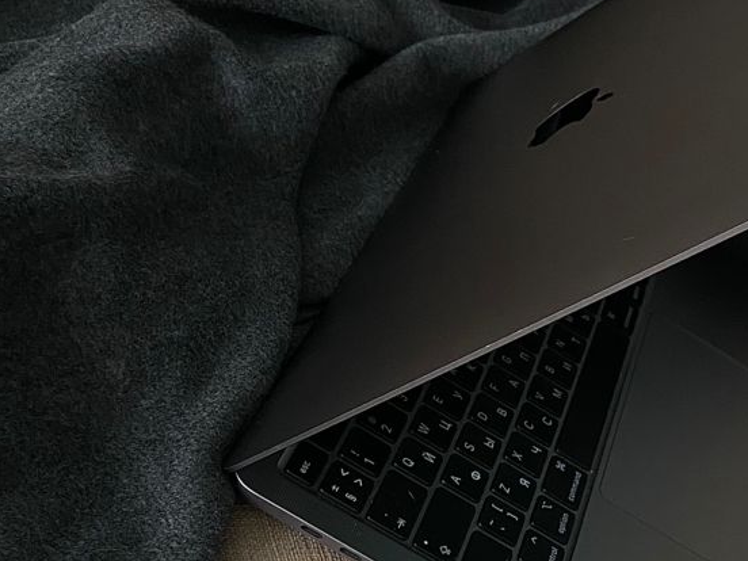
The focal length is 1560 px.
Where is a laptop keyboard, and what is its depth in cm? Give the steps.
Location: (487, 454)
Edges: (376, 526), (642, 296)
Apparent size = √((642 - 376)² + (526 - 296)²) = 352 px
Actual size ≈ 12.2 cm
Distance from the camera = focal length × actual size / apparent size = 1560 × 12.2 / 352 = 54.1 cm
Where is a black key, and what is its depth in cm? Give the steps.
Location: (592, 396)
Edges: (575, 461), (614, 328)
Apparent size = √((614 - 575)² + (461 - 328)²) = 139 px
Actual size ≈ 5.4 cm
Distance from the camera = focal length × actual size / apparent size = 1560 × 5.4 / 139 = 60.6 cm
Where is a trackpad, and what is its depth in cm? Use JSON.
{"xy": [706, 453], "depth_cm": 61.3}
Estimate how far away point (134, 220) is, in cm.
50.7
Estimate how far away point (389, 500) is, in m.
0.514
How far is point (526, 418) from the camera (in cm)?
57.3
